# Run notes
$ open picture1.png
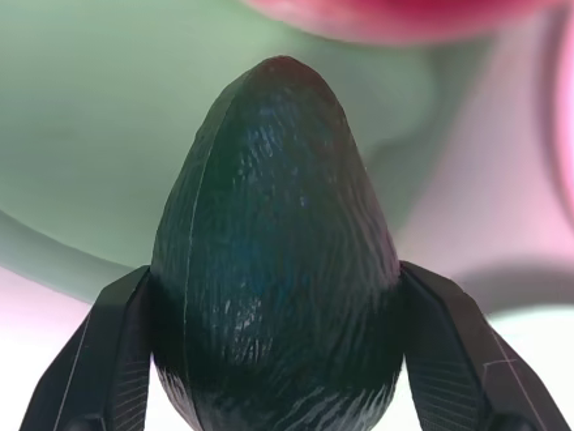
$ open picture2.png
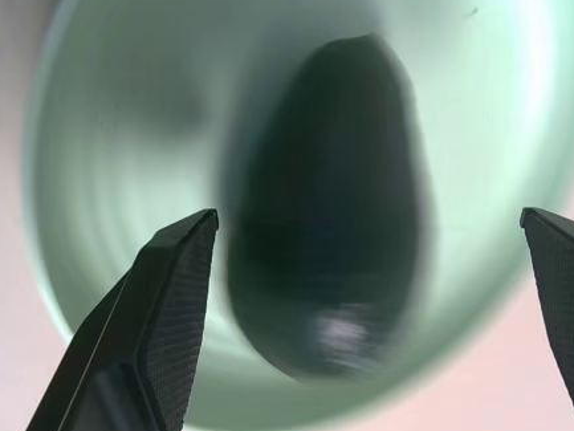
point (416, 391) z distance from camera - 24.1 centimetres
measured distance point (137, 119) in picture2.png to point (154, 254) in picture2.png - 4.9 centimetres
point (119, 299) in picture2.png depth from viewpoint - 9.2 centimetres
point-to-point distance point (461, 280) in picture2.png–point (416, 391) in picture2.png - 6.6 centimetres
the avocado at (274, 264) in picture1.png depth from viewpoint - 10.4 centimetres
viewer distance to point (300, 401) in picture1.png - 10.8 centimetres
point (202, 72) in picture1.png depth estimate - 18.2 centimetres
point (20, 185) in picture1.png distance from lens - 17.6 centimetres
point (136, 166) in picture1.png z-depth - 18.1 centimetres
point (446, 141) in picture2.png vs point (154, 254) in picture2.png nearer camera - point (154, 254) in picture2.png
